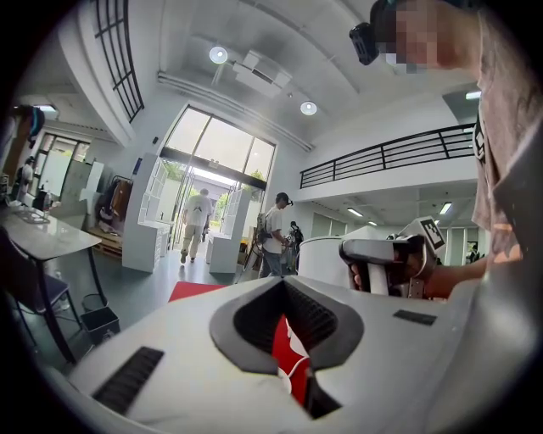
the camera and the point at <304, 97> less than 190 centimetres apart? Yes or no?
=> No
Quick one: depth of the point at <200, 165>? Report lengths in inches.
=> 120.6 inches
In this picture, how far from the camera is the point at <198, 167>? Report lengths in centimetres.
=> 304.3 centimetres
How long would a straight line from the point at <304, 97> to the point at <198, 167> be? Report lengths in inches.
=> 152.2 inches
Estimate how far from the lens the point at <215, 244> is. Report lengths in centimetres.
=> 219.4 centimetres
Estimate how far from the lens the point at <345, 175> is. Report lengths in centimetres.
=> 325.3 centimetres
